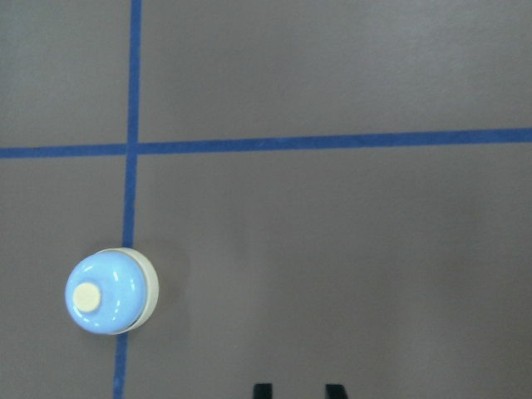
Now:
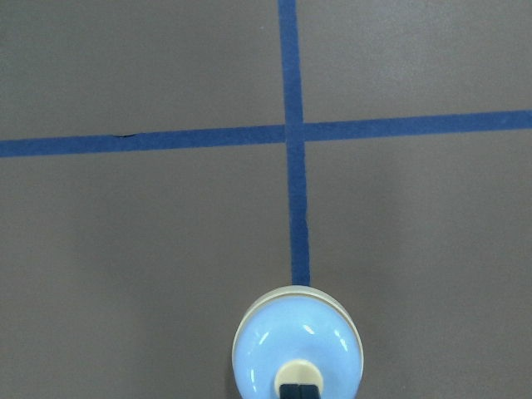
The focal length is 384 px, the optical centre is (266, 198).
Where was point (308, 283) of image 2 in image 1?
[132, 245]
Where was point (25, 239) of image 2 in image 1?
out of view
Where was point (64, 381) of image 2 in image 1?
out of view
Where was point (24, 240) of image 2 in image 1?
out of view
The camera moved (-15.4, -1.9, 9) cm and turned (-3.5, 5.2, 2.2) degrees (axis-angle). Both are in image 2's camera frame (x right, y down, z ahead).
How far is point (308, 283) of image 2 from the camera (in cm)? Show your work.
In image 1: (132, 245)
Lens distortion: small
Corrected for the turn = (132, 245) rotated by (3.5, -5.2, -2.2) degrees = (94, 229)
Shift in x = 94 - 308 = -214 px
Pixels from centre = 94 - 266 = -172 px
Depth = (focal length × move right - pixels from centre × move ahead) / shift = (384 × (-15.4) - (-172) × 9) / (-214) = (-5913.6 - (-1548)) / (-214) = -4365.6 / (-214) = 20.4 cm
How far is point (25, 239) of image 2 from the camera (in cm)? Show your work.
In image 1: out of view, so can't triangulate
Depth by eye ≈ 21.6 cm
